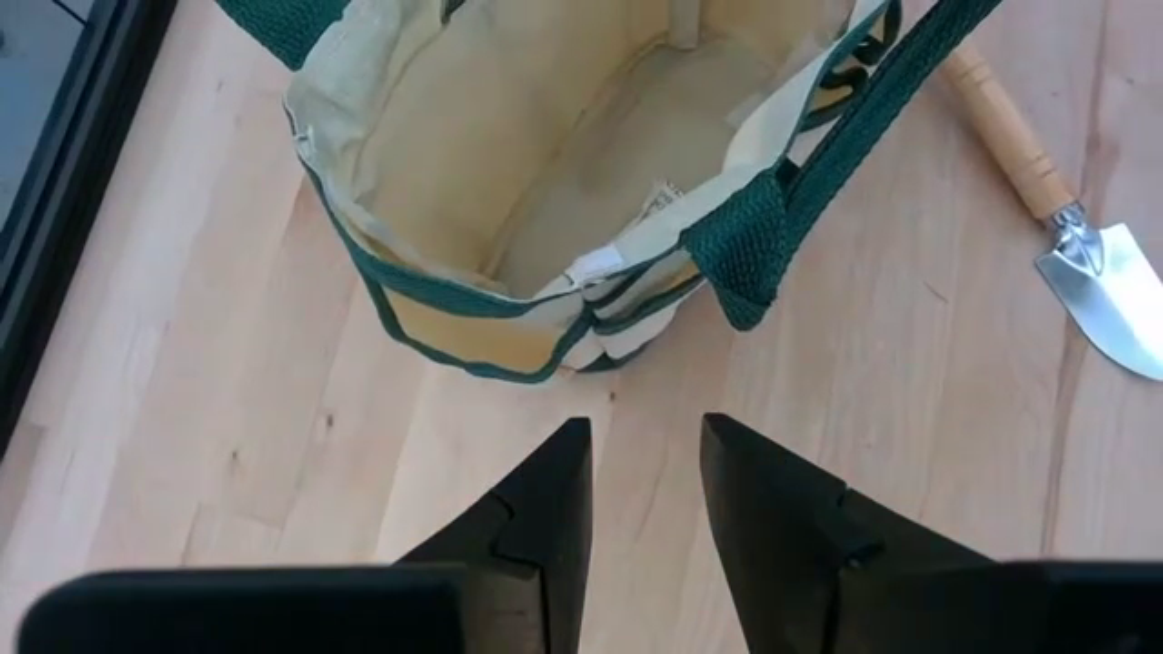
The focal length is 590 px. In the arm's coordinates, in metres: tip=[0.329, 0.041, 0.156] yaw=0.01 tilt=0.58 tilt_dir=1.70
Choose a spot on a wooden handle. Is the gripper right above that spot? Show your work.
Wooden handle: pixel (1003, 128)
Spot straight below the gripper: (639, 455)
Gap right in the picture ≈ 0.165 m
Gap up in the picture ≈ 0.140 m
Picture right, in the arm's axes = (cos(yaw), sin(yaw)) = (cos(0.01), sin(0.01)) = (1.000, 0.010)
Picture up, in the arm's axes = (-sin(yaw), cos(yaw)) = (-0.010, 1.000)
Move = gap right × picture right + gap up × picture up = 0.165 × (1.000, 0.010) + 0.140 × (-0.010, 1.000) = (0.164, 0.142) m
Target = tip + move = (0.329, 0.041) + (0.164, 0.142) = (0.493, 0.183) m
Length of the move = √(0.164² + 0.142²) = 0.217 m
Lined up (within 0.02 m)? 0.217 ≥ 0.02, so no
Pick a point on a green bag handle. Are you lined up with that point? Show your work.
Green bag handle: pixel (740, 244)
Spot straight below the gripper: (639, 455)
Gap right in the picture ≈ 0.023 m
Gap up in the picture ≈ 0.043 m
Picture right, in the arm's axes = (cos(yaw), sin(yaw)) = (cos(0.01), sin(0.01)) = (1.000, 0.010)
Picture up, in the arm's axes = (-sin(yaw), cos(yaw)) = (-0.010, 1.000)
Move = gap right × picture right + gap up × picture up = 0.023 × (1.000, 0.010) + 0.043 × (-0.010, 1.000) = (0.023, 0.043) m
Target = tip + move = (0.329, 0.041) + (0.023, 0.043) = (0.352, 0.084) m
Length of the move = √(0.023² + 0.043²) = 0.049 m
Lined up (within 0.02 m)? 0.049 ≥ 0.02, so no
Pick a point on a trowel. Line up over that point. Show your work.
Trowel: pixel (1100, 275)
Spot straight below the gripper: (639, 455)
Gap right in the picture ≈ 0.204 m
Gap up in the picture ≈ 0.075 m
Picture right, in the arm's axes = (cos(yaw), sin(yaw)) = (cos(0.01), sin(0.01)) = (1.000, 0.010)
Picture up, in the arm's axes = (-sin(yaw), cos(yaw)) = (-0.010, 1.000)
Move = gap right × picture right + gap up × picture up = 0.204 × (1.000, 0.010) + 0.075 × (-0.010, 1.000) = (0.203, 0.077) m
Target = tip + move = (0.329, 0.041) + (0.203, 0.077) = (0.532, 0.118) m
Length of the move = √(0.203² + 0.077²) = 0.217 m
Already lined up (within 0.02 m)? 0.217 ≥ 0.02, so no
